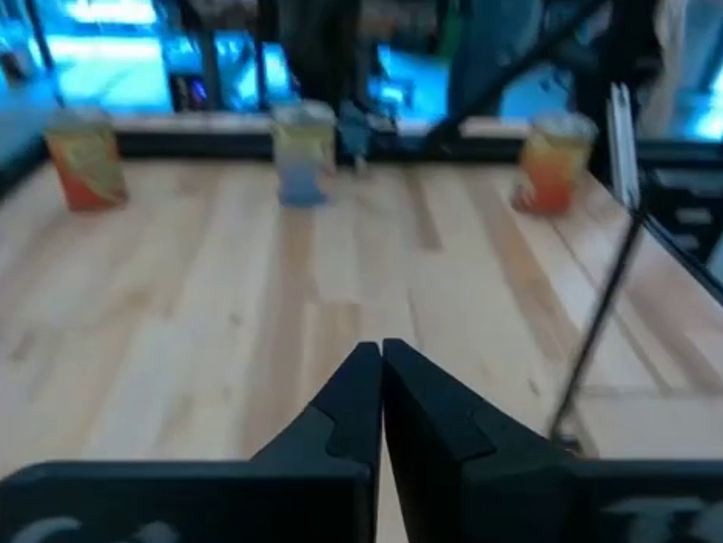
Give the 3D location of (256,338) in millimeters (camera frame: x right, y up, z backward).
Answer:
(-82, -52, -384)

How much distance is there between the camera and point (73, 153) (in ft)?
1.598

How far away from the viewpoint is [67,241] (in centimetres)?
48.0

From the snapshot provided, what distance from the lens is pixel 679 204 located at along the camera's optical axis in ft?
2.366

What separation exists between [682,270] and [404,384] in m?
0.508

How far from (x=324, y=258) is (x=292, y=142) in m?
0.133

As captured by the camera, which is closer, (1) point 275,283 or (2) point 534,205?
(1) point 275,283

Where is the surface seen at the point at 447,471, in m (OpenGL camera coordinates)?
(0.011, -0.026, -0.065)

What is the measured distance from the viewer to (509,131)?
2.441ft

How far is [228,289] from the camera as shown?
0.431m

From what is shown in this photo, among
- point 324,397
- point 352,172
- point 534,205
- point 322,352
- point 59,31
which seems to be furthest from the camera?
point 59,31

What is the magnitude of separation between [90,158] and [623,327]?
0.526 m

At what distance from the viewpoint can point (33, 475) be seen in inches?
1.33

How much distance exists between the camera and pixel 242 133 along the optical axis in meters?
0.695

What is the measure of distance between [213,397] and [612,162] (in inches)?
21.52

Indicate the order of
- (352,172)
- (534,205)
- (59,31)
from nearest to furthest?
(534,205) < (352,172) < (59,31)

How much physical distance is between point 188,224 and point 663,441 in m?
0.448

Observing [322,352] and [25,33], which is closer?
[322,352]

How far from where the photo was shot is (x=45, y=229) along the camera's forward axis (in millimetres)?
497

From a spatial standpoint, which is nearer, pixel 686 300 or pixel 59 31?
pixel 686 300

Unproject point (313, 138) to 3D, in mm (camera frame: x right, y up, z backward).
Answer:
(-51, 138, -517)

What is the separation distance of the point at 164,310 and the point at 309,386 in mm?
146

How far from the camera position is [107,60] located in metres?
3.992
